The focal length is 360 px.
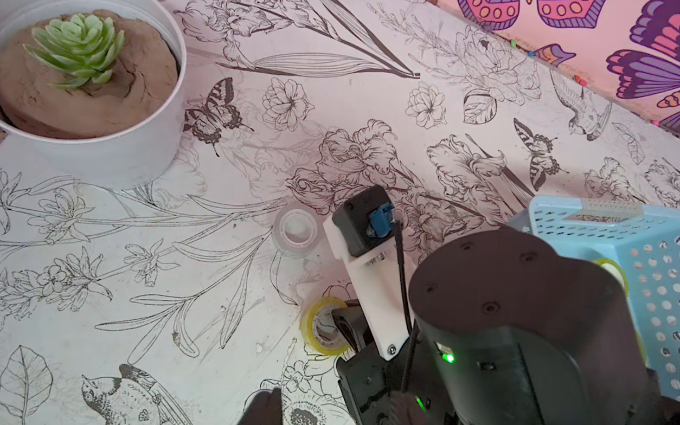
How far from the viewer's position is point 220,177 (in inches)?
13.96

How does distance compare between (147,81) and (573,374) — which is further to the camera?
(147,81)

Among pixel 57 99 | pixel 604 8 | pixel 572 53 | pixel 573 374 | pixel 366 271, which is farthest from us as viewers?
pixel 572 53

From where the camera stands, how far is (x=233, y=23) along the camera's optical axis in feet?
1.375

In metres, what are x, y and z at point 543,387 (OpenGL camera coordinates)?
(0.063, -0.051, -0.115)

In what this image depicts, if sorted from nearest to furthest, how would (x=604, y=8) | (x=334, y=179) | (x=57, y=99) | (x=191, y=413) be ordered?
(x=57, y=99) → (x=191, y=413) → (x=334, y=179) → (x=604, y=8)

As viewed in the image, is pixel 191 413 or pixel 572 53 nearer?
pixel 191 413

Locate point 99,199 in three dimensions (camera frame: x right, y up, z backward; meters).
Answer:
(-0.211, 0.011, -0.319)

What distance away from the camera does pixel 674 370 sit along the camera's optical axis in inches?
14.42

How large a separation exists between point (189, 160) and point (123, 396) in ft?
0.635

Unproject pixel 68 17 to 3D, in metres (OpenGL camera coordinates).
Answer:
(-0.206, 0.139, -0.272)

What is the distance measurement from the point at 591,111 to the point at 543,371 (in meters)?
0.552

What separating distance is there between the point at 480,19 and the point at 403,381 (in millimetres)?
531

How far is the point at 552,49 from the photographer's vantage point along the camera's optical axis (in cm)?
55.2

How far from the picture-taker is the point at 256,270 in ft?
1.099

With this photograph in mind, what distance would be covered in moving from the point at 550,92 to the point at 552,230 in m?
0.231

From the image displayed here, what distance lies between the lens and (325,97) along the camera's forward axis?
0.418 metres

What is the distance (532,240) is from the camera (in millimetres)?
142

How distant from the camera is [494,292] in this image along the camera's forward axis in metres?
0.130

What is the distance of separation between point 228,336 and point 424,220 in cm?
22.5

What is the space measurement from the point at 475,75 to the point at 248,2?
0.308m

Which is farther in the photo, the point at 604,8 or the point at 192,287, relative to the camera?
the point at 604,8

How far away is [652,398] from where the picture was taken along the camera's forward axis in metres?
0.131
